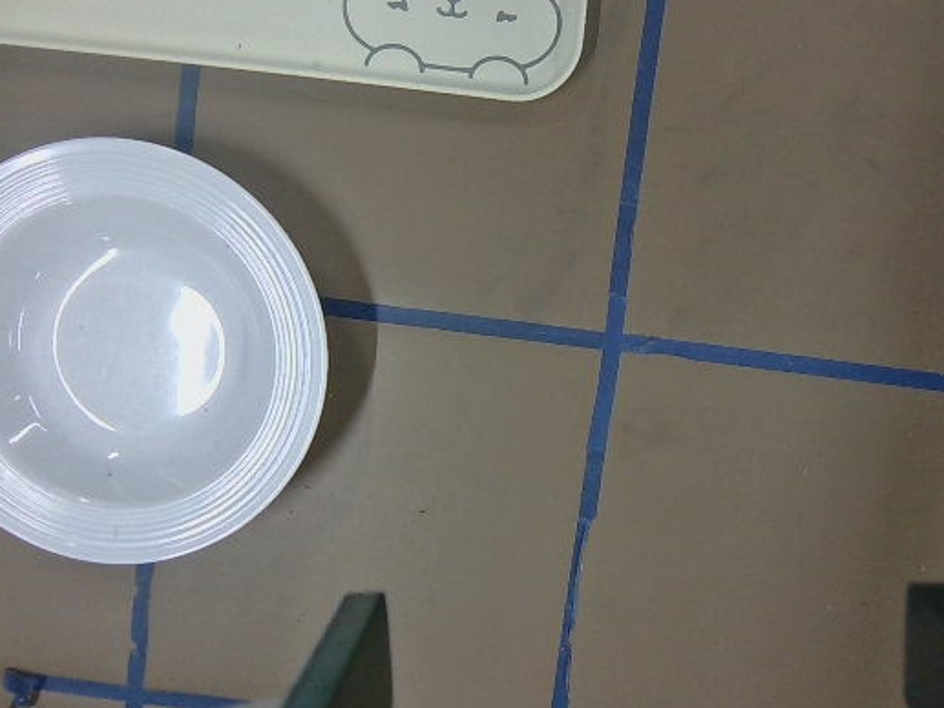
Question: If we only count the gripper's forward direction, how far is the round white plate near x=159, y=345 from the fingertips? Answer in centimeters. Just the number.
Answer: 30.5

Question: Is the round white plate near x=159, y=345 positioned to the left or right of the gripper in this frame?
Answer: left

